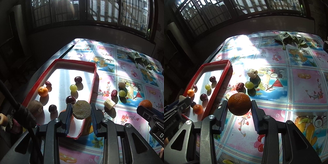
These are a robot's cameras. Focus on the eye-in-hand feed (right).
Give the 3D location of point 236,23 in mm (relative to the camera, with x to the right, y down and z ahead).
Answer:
(-141, -969, 1017)

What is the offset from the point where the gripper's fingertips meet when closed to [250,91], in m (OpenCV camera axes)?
(0.026, -0.010, 0.105)

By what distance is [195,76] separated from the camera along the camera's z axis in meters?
0.359

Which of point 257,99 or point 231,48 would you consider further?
point 231,48

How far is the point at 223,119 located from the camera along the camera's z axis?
0.263 ft

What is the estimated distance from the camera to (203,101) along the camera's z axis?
248mm

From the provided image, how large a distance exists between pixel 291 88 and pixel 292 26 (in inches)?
48.40

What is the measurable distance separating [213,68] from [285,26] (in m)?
1.215

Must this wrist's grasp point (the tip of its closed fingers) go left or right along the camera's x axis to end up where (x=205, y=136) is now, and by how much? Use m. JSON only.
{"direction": "left", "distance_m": 0.022}

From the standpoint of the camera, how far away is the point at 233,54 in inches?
16.31

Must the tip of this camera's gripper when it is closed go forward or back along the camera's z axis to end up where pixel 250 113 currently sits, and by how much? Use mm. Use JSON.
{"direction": "forward", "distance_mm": 61}

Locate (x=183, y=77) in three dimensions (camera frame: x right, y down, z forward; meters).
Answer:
(-1.371, -0.115, 1.313)

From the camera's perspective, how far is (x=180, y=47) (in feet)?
3.768

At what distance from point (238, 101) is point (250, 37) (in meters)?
0.502

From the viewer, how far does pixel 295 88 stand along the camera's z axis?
0.192m

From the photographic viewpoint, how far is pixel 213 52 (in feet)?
1.770

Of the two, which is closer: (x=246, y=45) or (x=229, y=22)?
(x=246, y=45)

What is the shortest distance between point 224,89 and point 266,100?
149 mm

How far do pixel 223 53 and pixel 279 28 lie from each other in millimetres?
1042

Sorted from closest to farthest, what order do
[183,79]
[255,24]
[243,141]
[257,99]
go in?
[243,141] < [257,99] < [255,24] < [183,79]

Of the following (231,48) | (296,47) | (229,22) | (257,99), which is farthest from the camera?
(229,22)

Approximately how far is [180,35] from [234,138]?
2.132 meters

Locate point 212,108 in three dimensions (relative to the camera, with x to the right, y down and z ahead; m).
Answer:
(-0.109, 0.088, 0.229)

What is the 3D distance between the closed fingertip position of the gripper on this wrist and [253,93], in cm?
10.4

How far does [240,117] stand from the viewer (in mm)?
189

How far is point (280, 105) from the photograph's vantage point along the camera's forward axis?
179 mm

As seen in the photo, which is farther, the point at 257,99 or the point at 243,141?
the point at 257,99
